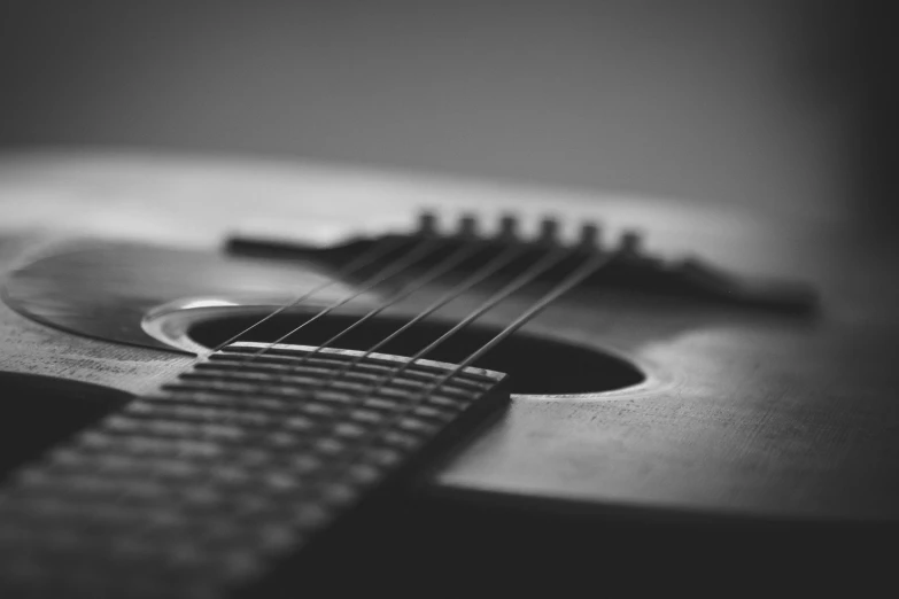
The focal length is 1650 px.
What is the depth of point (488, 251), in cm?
44.0
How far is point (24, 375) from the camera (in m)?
0.304
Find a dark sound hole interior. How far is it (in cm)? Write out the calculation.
Position in the image: (508, 357)
Edges: (194, 326), (642, 374)
Size in pixels = √((642 - 194)² + (374 - 326)²) = 451 px
Actual size ≈ 10.0 cm
Depth = focal length · actual size / size in pixels = 1650 · 10.0 / 451 = 36.6 cm
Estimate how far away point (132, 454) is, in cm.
26.4
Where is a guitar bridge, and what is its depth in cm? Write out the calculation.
Position in the image: (588, 244)
Edges: (230, 240), (813, 290)
Size in pixels = √((813 - 230)² + (290 - 240)²) = 585 px
Actual size ≈ 15.3 cm
Depth = focal length · actual size / size in pixels = 1650 · 15.3 / 585 = 43.2 cm
